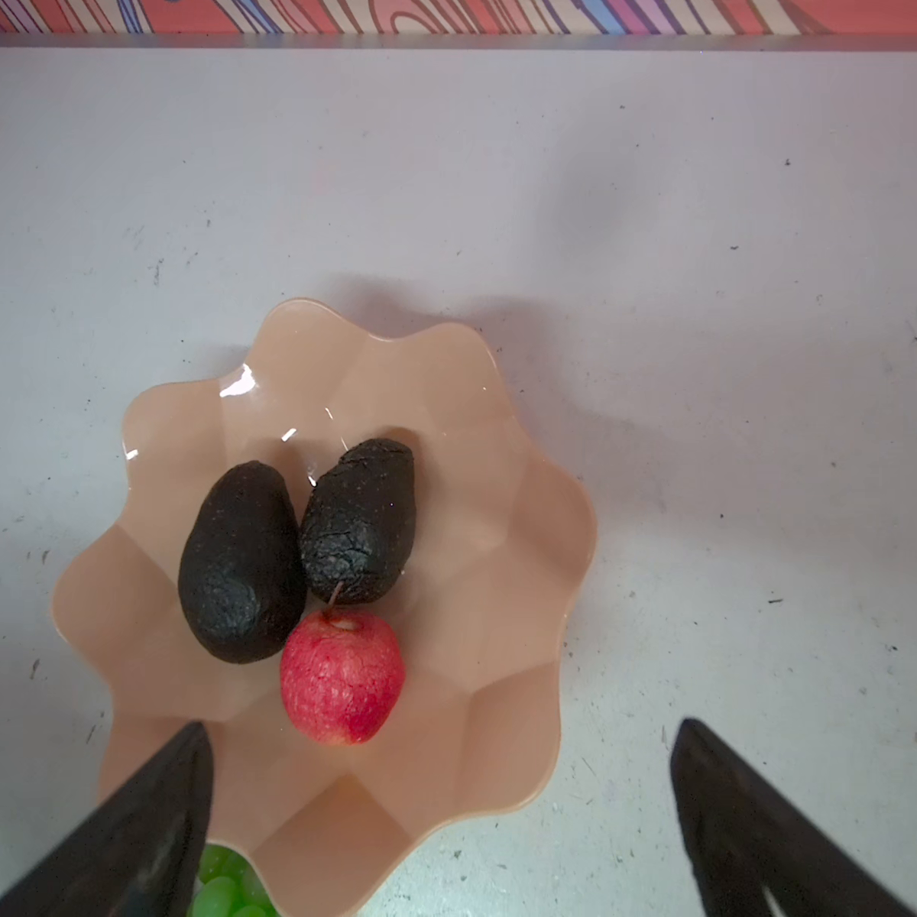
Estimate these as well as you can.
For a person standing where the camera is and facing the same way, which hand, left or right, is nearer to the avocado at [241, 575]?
left

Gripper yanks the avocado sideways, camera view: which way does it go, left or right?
right

